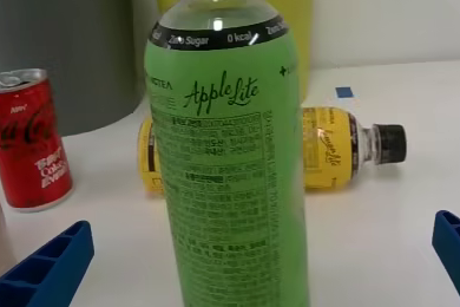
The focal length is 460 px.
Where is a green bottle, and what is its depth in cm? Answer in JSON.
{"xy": [223, 87], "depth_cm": 16.4}
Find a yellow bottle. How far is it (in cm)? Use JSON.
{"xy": [333, 148], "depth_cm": 34.0}
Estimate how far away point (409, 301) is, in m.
0.257
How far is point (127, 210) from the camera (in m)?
0.362
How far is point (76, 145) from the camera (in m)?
0.484
